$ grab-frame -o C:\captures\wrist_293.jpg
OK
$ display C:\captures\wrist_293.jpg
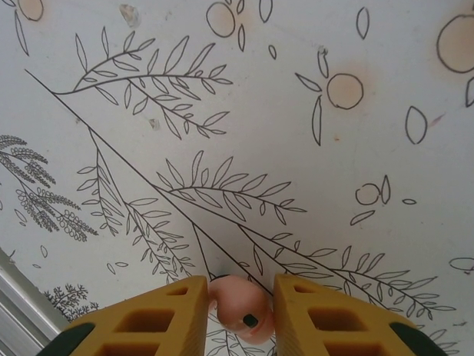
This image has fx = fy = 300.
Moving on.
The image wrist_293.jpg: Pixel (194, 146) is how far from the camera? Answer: 3.4 inches
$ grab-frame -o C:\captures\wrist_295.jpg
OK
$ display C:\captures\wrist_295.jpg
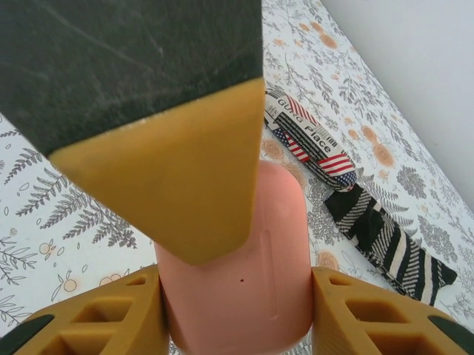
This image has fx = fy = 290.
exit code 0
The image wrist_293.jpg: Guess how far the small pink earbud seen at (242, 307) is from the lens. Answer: 3.4 inches
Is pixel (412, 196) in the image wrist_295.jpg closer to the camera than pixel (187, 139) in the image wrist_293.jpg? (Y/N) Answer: N
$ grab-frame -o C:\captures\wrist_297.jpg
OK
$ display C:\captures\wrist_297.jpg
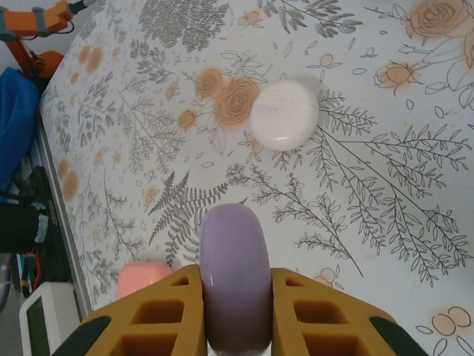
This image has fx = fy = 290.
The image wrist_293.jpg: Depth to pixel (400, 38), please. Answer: 2.5 inches
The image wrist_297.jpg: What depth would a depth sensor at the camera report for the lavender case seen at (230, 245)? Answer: 3.2 inches
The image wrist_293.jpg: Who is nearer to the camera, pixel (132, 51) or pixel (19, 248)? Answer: pixel (132, 51)
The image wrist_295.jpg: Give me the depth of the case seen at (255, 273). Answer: 3.0 inches
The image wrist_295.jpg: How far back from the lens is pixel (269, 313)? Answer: 3.1 inches
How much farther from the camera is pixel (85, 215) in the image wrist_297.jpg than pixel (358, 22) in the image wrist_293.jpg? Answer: 11.0 inches
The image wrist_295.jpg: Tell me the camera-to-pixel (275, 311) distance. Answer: 3.1 inches
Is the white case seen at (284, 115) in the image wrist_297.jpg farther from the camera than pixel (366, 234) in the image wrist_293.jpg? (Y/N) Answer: Y
